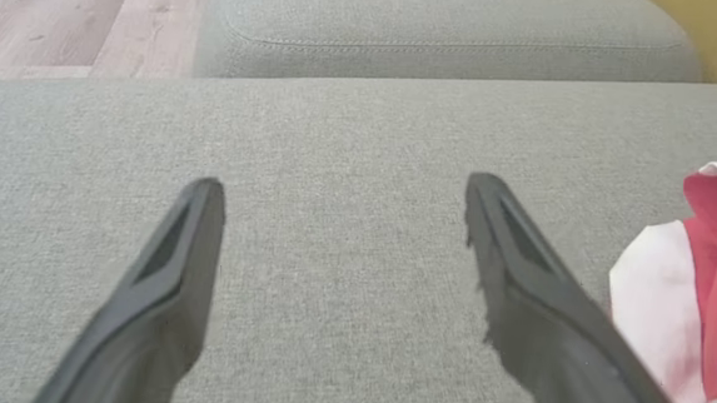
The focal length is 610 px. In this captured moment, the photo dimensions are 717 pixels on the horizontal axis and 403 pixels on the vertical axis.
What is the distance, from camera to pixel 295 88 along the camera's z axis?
438 mm

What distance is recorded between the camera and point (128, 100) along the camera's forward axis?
1.344 ft

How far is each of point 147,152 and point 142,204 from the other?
0.053 m

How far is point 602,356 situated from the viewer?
0.073m

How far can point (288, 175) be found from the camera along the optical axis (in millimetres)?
335

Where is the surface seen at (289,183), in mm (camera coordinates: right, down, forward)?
(-37, -10, 329)

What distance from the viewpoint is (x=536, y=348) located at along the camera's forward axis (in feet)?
0.268

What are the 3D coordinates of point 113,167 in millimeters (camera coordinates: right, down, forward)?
(-137, -19, 336)

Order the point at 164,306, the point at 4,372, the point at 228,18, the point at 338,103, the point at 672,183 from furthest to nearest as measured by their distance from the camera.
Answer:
1. the point at 228,18
2. the point at 338,103
3. the point at 672,183
4. the point at 4,372
5. the point at 164,306

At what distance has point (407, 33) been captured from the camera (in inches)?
24.25

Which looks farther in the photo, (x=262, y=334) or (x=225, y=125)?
(x=225, y=125)

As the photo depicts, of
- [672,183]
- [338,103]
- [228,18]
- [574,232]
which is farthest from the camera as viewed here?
[228,18]

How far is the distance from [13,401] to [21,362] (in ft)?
0.057

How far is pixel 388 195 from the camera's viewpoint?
12.73 inches

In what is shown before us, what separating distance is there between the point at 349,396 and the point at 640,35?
1.952 feet

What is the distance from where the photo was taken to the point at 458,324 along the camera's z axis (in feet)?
0.851

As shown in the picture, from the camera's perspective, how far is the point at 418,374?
0.241m

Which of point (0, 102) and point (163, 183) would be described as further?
point (0, 102)

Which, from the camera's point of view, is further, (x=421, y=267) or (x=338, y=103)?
(x=338, y=103)

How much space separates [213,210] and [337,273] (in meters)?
0.185

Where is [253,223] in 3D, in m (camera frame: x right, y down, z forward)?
(-0.051, 0.010, 0.300)

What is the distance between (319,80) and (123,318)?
1.293 ft

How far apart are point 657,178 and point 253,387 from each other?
255 mm
